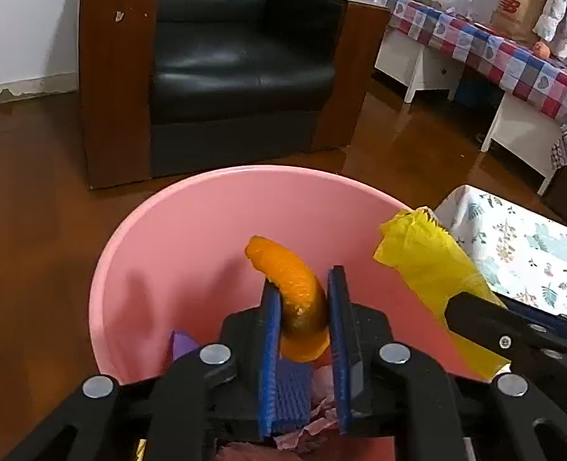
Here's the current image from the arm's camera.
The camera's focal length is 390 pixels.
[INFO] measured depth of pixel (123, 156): 936 millimeters
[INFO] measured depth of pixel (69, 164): 1032 millimeters
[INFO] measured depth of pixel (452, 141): 1637 millimeters
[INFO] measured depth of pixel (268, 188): 279 millimeters
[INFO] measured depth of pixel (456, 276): 163 millimeters
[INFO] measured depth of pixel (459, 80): 1986 millimeters
